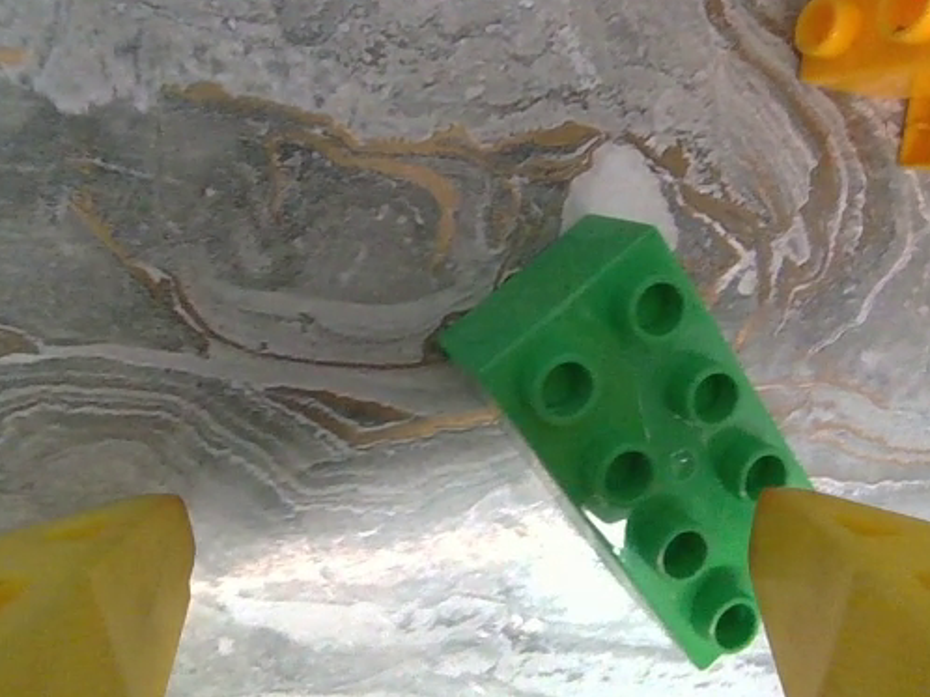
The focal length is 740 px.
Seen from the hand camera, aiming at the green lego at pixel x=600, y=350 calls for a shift up.
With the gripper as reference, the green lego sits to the right.
